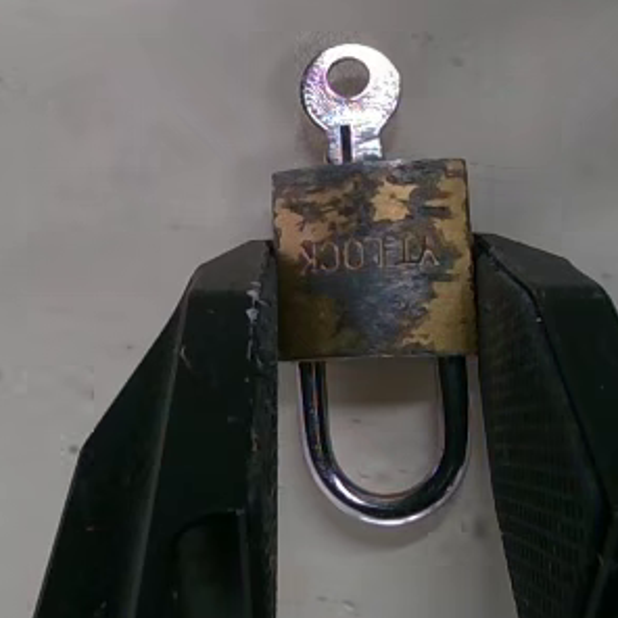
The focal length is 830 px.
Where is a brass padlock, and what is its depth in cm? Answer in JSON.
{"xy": [370, 259], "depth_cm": 9.4}
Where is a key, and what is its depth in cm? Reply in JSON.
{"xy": [349, 99], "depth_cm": 10.6}
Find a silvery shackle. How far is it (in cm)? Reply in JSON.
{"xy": [383, 445], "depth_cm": 9.7}
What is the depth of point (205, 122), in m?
0.109
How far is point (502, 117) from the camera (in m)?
0.104
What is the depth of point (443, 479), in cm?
9.3
